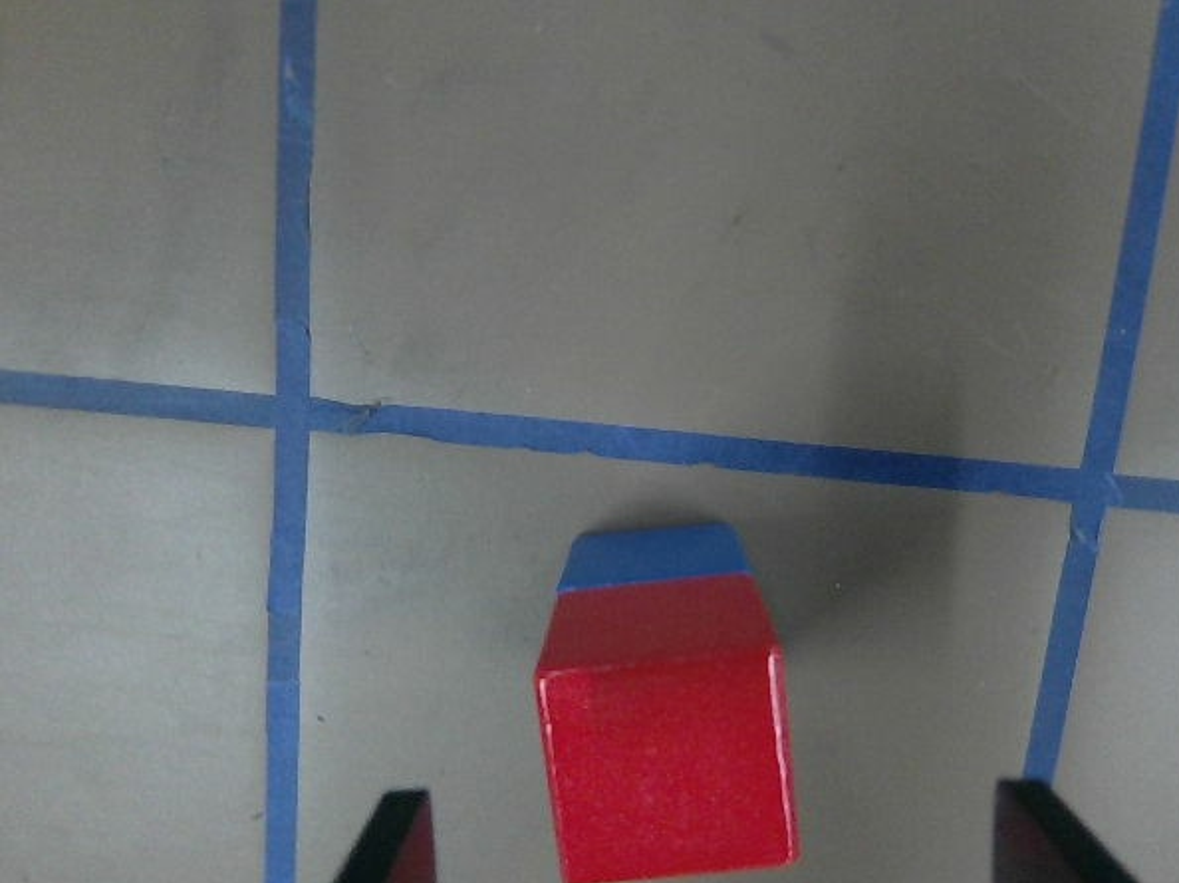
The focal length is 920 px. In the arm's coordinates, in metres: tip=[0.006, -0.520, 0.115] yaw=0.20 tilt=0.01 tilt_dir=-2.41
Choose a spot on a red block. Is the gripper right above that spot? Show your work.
Red block: at (659, 679)
Where the gripper would land: (700, 752)
Error right in the image ≈ -0.008 m
Error up in the image ≈ 0.015 m
Image right, in the arm's axes = (cos(yaw), sin(yaw)) = (cos(0.20), sin(0.20)) = (0.980, 0.199)
Image up, in the arm's axes = (-sin(yaw), cos(yaw)) = (-0.199, 0.980)
Move = error right × image right + error up × image up = -0.008 × (0.980, 0.199) + 0.015 × (-0.199, 0.980) = (-0.011, 0.013) m
Goal = tip + move = (0.006, -0.520) + (-0.011, 0.013) = (-0.005, -0.507) m
Distance to move = √((-0.011)² + 0.013²) = 0.017 m
Lined up (within 0.02 m)? 0.017 < 0.02, so yes
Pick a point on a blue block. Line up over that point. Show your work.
Blue block: at (606, 560)
Where the gripper would land: (700, 752)
Error right in the image ≈ -0.021 m
Error up in the image ≈ 0.025 m
Image right, in the arm's axes = (cos(yaw), sin(yaw)) = (cos(0.20), sin(0.20)) = (0.980, 0.199)
Image up, in the arm's axes = (-sin(yaw), cos(yaw)) = (-0.199, 0.980)
Move = error right × image right + error up × image up = -0.021 × (0.980, 0.199) + 0.025 × (-0.199, 0.980) = (-0.026, 0.020) m
Goal = tip + move = (0.006, -0.520) + (-0.026, 0.020) = (-0.020, -0.500) m
Distance to move = √((-0.026)² + 0.020²) = 0.033 m
Lined up before the move (within 0.02 m)? 0.033 ≥ 0.02, so no
